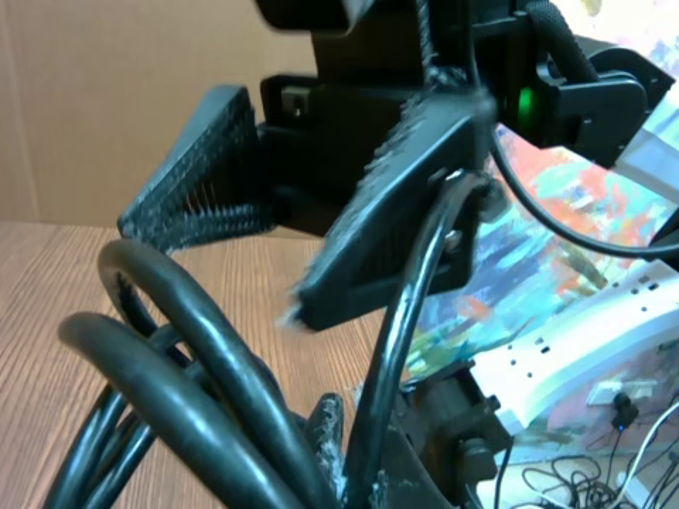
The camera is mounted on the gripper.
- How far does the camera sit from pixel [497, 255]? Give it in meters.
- Pixel [497, 255] is at a depth of 1.054 m.
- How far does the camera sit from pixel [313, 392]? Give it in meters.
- Pixel [313, 392] is at a depth of 0.596 m.
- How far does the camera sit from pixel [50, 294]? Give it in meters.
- Pixel [50, 294] is at a depth of 0.672 m.
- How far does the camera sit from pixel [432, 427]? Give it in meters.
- Pixel [432, 427] is at a depth of 0.397 m.
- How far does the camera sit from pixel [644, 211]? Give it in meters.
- Pixel [644, 211] is at a depth of 1.059 m.
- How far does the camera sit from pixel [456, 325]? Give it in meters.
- Pixel [456, 325] is at a depth of 1.159 m.
